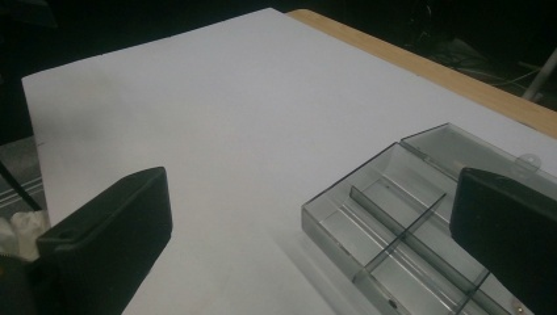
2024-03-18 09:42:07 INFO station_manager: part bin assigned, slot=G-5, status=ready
From the camera, how far is point column 71, row 187? Answer: Close to 302 mm.
Is point column 310, row 66 or is the box at column 394, row 230 the farther one from the camera? Answer: That's point column 310, row 66.
i need the depth for point column 287, row 22 Answer: Approximately 612 mm.
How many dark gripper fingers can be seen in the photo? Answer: There are two gripper fingers.
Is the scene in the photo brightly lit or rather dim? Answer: The scene is rather dim.
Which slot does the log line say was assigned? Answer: Slot G-5
depth from camera for point column 333, row 104 Answer: Close to 397 mm.
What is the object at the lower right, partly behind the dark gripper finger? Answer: It is a clear plastic box divided into compartments.
